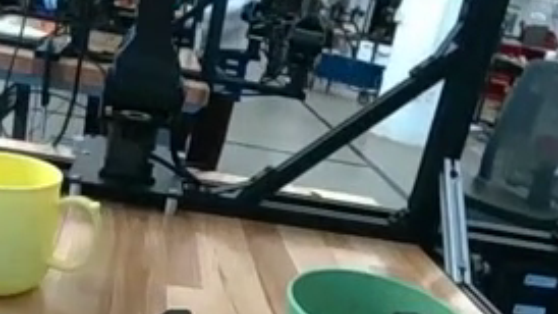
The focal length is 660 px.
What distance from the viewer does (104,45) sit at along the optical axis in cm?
200.9

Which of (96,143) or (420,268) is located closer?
(420,268)

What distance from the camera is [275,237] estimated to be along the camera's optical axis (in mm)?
733

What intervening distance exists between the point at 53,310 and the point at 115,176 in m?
0.291

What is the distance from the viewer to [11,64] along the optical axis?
169.4cm

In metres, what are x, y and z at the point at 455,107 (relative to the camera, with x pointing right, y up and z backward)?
(0.203, 0.056, -0.790)

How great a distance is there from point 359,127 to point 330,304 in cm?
45.6

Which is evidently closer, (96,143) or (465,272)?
(465,272)

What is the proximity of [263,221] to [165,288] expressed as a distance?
0.801ft

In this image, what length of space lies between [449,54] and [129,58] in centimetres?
35.8

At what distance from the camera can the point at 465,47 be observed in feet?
2.537

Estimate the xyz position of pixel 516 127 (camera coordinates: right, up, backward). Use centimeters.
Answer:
(110.5, 13.0, -319.0)

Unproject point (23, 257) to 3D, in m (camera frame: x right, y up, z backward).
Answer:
(-0.188, -0.074, -0.467)

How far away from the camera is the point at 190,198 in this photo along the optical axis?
2.482 ft

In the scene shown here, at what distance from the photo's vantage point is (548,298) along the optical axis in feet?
2.844

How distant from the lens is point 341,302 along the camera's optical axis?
0.334 metres

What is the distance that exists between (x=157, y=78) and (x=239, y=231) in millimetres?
189

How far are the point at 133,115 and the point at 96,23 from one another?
4.783ft

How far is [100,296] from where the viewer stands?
508 millimetres

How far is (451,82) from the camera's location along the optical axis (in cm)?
78.2
